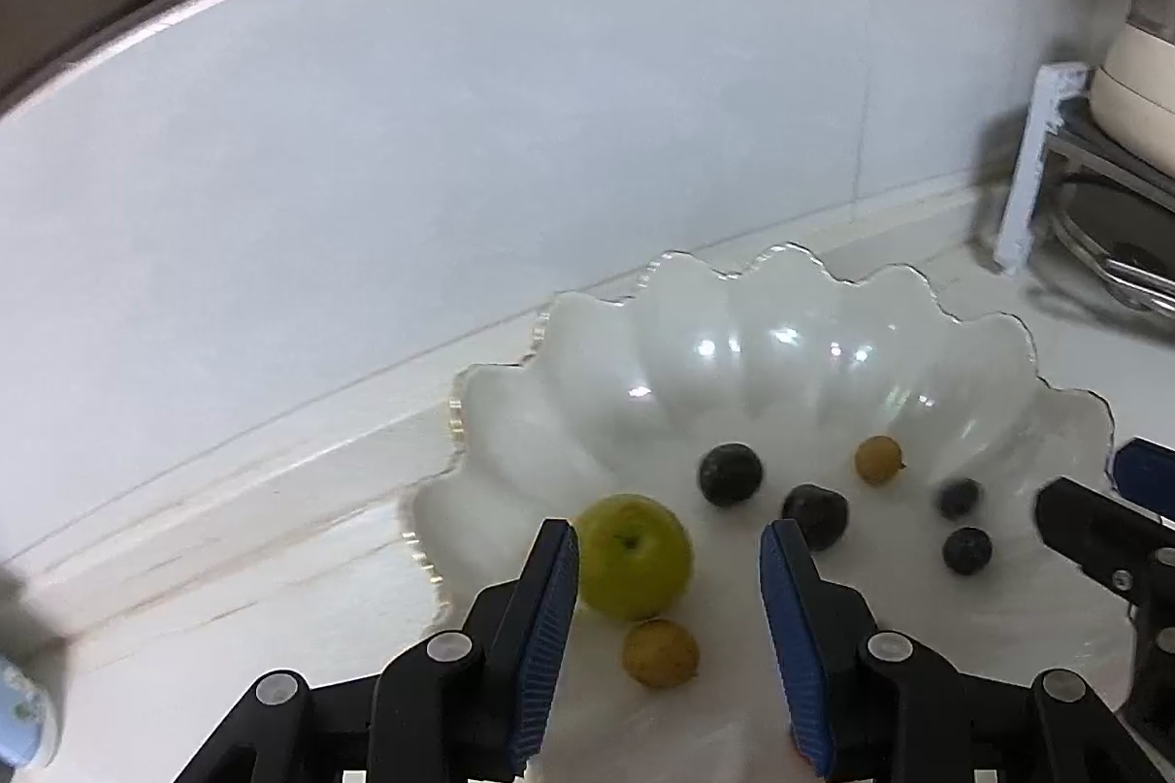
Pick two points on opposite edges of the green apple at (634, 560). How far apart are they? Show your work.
Actual size ≈ 4.7 cm
Opposite edges: (630, 494), (639, 620)
Size in the image = sqrt((639 - 630)^2 + (620 - 494)^2) = 126 px
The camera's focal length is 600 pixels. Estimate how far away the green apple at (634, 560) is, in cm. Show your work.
Distance = focal length * actual size / size in the image = 600 * 4.7 / 126 = 22.4 cm
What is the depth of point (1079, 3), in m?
0.368
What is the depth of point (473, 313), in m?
0.273
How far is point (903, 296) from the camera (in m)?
0.290
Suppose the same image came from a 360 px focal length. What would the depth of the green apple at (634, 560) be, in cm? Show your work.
Distance = focal length * actual size / size in the image = 360 * 4.7 / 126 = 13.4 cm
